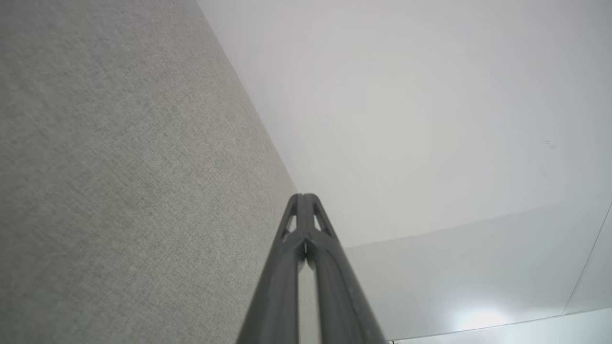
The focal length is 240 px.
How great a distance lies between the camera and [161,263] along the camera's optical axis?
6.44 inches

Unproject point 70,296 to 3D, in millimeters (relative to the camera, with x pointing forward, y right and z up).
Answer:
(116, -122, -65)

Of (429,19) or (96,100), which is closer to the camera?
(96,100)

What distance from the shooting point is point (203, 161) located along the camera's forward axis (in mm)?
228

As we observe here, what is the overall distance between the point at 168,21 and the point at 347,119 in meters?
0.419

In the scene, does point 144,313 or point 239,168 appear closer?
point 144,313

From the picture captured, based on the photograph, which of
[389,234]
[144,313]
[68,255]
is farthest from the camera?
[389,234]

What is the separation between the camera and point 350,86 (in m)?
0.524

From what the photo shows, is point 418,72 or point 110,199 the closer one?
point 110,199

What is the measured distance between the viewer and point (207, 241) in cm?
20.5

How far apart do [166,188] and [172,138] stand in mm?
45

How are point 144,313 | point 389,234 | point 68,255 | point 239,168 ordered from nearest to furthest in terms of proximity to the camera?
point 68,255, point 144,313, point 239,168, point 389,234

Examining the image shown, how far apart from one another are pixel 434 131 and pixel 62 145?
0.611 meters

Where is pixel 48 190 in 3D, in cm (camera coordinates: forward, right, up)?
(11.5, -13.5, -1.0)

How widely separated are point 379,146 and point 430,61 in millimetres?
221

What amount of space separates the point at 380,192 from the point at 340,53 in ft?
1.317

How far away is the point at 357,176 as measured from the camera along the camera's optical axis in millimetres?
679

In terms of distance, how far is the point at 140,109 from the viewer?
0.580ft

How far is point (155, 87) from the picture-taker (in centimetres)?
19.6

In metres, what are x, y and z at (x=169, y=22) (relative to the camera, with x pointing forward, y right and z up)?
(0.244, -0.150, 0.164)

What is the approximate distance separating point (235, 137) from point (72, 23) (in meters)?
0.178

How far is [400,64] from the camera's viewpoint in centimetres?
47.1

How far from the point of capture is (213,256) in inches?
8.17
